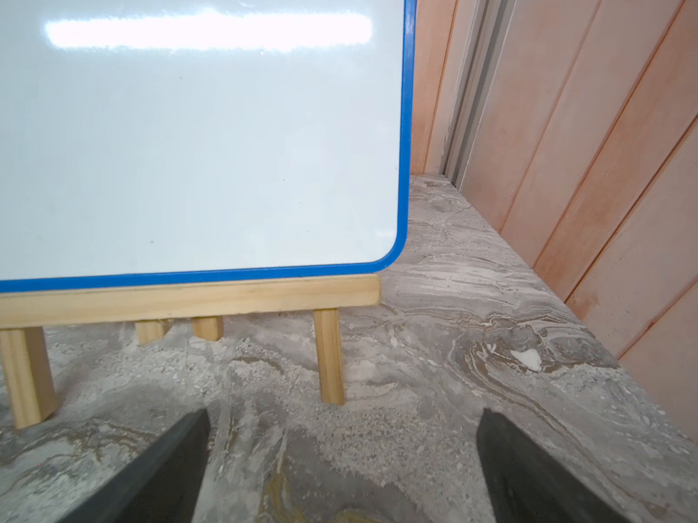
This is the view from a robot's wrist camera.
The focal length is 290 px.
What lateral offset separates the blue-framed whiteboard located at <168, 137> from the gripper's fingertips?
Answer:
8.7 centimeters to the left, roughly.
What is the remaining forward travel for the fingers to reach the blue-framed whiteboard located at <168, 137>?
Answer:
8.8 centimeters from the fingertips.
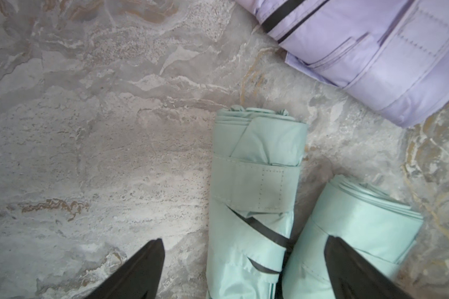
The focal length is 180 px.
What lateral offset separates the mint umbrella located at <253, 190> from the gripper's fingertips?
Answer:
0.6 centimeters to the right, roughly.
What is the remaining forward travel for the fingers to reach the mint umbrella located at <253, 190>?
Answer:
2.9 centimeters from the fingertips.
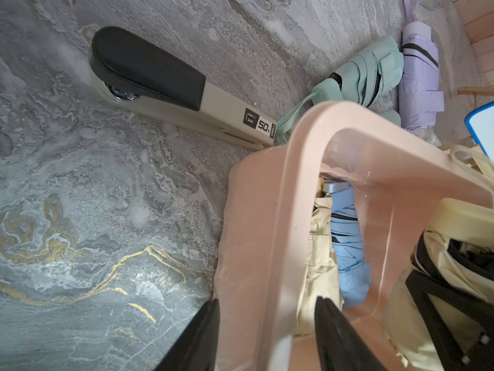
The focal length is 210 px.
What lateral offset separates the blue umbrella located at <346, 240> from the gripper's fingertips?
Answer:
10.0 centimeters to the right, roughly.
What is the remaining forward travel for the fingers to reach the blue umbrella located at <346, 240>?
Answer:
14.6 centimeters from the fingertips.
